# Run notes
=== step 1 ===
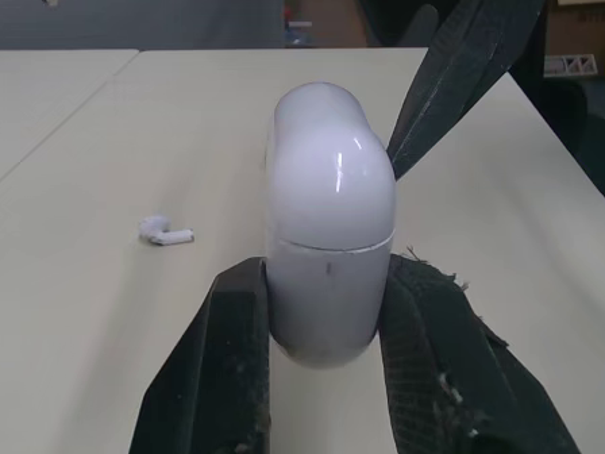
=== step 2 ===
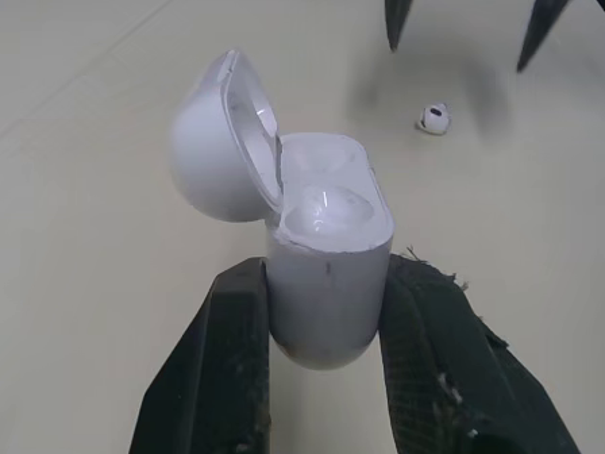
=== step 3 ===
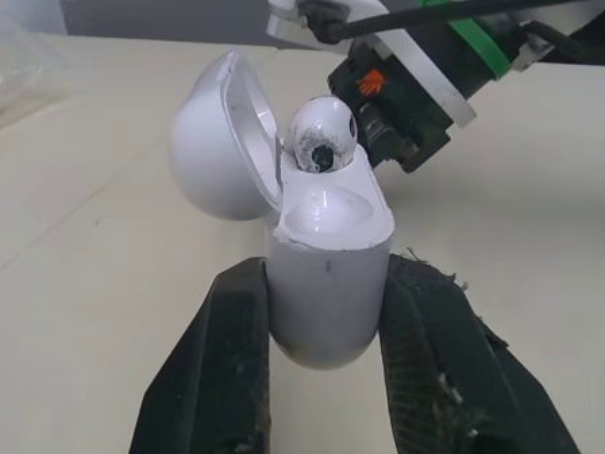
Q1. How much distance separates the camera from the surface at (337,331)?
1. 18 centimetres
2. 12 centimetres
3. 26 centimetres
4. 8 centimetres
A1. 4

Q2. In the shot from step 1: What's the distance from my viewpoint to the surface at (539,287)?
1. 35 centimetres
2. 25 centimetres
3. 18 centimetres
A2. 2

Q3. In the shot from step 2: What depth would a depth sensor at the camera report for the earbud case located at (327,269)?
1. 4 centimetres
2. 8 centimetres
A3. 2

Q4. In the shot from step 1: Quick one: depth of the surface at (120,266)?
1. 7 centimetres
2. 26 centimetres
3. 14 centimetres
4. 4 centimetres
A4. 2

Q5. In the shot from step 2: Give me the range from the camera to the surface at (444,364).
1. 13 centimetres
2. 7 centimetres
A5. 2

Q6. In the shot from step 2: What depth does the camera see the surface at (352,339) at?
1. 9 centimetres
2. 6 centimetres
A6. 1

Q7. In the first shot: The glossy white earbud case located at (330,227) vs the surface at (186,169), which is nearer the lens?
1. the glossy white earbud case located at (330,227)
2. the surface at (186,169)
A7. 1

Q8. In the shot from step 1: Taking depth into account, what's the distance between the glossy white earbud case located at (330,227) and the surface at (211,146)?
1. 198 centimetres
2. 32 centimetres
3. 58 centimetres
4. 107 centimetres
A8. 2

